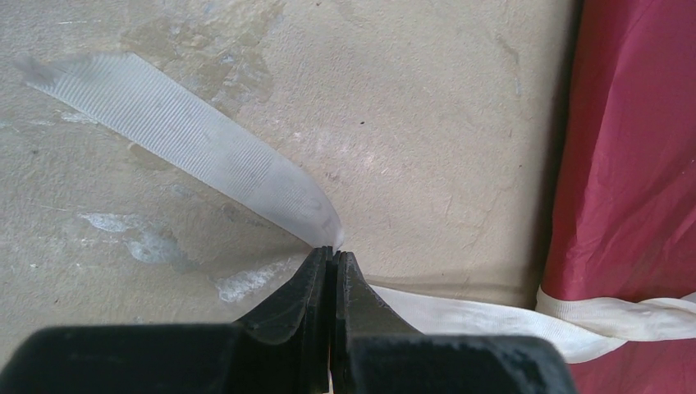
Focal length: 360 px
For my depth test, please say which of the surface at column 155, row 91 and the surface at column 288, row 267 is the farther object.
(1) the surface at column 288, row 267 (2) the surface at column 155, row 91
(1)
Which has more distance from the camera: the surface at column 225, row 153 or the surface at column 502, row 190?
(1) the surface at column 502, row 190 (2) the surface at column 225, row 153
(1)
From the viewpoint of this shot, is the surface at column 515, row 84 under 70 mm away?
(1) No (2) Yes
(1)
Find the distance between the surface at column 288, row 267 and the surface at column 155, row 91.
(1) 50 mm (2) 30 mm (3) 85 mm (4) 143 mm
(3)
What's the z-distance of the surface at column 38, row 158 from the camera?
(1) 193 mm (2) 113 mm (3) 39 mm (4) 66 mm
(2)
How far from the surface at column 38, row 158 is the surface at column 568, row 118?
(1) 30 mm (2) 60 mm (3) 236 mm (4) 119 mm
(3)
